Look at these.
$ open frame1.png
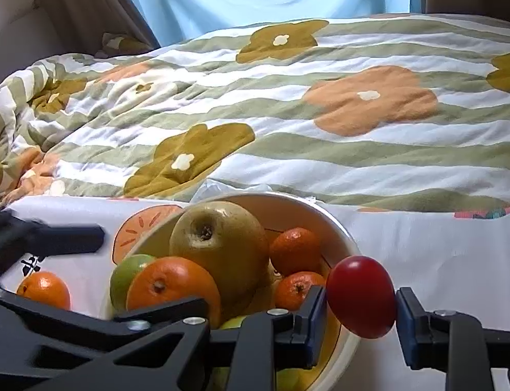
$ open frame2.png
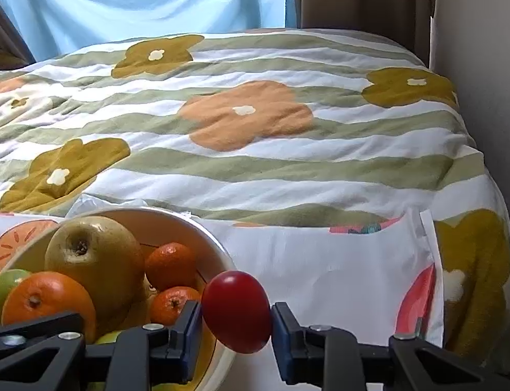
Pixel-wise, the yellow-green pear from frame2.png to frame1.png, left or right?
right
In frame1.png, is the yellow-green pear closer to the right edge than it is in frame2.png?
yes
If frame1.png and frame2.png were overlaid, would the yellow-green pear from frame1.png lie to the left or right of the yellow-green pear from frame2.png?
right
